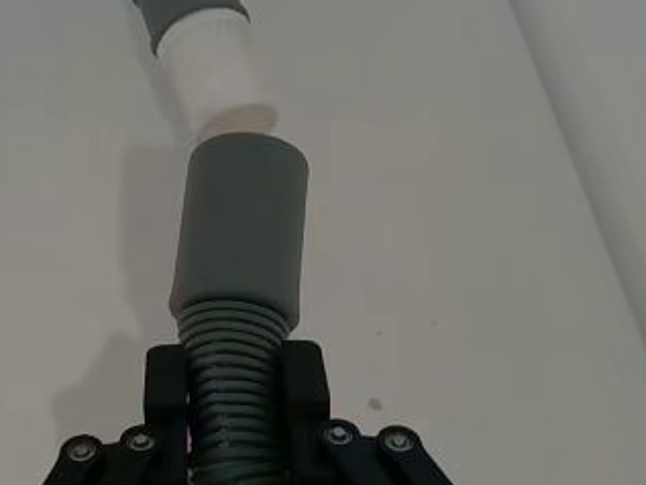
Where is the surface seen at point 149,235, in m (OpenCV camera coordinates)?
(-0.059, -0.002, 0.267)

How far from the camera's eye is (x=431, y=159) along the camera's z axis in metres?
0.330

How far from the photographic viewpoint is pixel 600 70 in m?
0.385

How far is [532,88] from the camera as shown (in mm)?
369

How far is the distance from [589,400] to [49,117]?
0.737ft

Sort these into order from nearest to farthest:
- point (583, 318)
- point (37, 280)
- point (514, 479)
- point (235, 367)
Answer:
point (235, 367), point (37, 280), point (514, 479), point (583, 318)

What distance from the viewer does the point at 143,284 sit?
0.851 ft

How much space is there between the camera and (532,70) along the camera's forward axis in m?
0.373

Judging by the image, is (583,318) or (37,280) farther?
(583,318)

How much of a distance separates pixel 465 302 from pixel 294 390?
164 mm

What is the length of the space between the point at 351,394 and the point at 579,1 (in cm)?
22.7

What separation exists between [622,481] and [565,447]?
26mm

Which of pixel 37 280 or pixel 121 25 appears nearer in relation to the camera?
pixel 37 280

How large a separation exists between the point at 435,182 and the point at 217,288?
0.177 meters

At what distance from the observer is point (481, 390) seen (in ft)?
0.976

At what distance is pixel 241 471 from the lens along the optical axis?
15.1 centimetres

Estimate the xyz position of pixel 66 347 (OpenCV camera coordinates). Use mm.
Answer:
(-80, 33, 241)

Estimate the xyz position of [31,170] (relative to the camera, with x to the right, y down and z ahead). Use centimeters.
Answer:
(-9.7, -2.4, 25.9)

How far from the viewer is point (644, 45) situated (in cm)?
37.5

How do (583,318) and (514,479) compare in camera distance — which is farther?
(583,318)

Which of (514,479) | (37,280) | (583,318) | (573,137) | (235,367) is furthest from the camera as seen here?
(573,137)

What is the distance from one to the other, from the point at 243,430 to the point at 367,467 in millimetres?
26

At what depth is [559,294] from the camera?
33.0 cm
